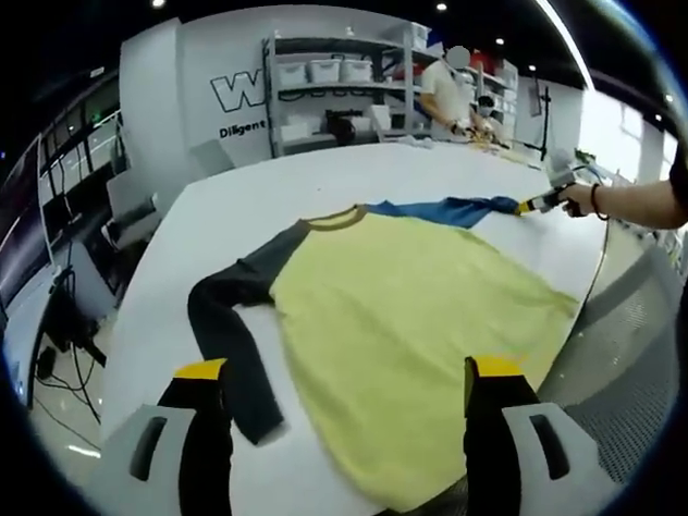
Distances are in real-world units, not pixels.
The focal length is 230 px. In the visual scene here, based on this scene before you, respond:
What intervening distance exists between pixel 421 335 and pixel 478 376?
0.503 feet

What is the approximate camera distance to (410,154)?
0.956 m

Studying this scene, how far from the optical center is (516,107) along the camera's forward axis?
296.5 centimetres

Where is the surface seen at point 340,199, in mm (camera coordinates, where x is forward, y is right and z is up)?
(522, -9, 134)

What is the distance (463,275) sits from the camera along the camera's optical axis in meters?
0.289

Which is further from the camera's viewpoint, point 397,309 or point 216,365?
point 397,309

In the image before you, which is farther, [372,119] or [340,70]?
[372,119]

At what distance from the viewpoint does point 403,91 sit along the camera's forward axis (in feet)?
8.285

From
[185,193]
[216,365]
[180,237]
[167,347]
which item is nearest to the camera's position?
[216,365]

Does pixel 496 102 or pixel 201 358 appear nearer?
pixel 201 358

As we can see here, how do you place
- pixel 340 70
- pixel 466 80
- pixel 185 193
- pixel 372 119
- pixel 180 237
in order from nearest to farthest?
pixel 180 237, pixel 185 193, pixel 466 80, pixel 340 70, pixel 372 119

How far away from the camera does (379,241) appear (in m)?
0.370

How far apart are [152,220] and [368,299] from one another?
6.619ft

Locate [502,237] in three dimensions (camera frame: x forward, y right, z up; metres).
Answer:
(0.363, 0.300, 0.039)

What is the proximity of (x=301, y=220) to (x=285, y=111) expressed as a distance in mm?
2495

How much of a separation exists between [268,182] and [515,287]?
71.3 centimetres

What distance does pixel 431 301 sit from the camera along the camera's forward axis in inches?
10.18

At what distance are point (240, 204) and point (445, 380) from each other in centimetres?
59.2

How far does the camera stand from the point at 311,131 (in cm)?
222.4

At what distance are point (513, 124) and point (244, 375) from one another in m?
5.501

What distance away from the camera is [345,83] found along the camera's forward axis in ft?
5.813

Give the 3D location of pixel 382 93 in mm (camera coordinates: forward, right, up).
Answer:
(2544, 513, 2258)

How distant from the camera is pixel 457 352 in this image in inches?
7.85
